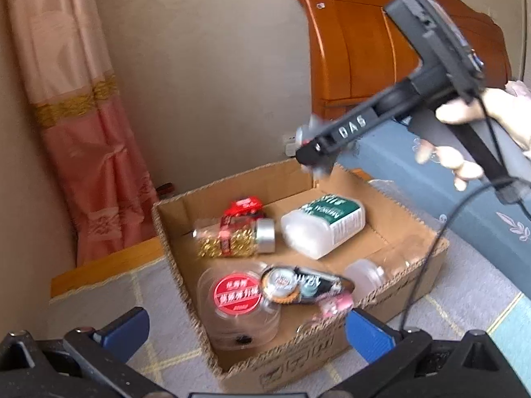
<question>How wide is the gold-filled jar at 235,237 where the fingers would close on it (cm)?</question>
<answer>4.6 centimeters</answer>
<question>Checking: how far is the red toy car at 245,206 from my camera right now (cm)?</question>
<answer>Maybe 40.1 centimeters.</answer>
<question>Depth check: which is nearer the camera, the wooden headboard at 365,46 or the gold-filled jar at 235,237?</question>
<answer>The gold-filled jar, it seems.</answer>
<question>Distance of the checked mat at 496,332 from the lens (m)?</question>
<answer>Depth: 0.252 meters.</answer>
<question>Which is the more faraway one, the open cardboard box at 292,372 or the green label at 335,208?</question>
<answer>The more distant is the green label.</answer>
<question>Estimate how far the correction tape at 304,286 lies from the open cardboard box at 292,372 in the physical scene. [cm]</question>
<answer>I'd say 7.7 centimeters.</answer>
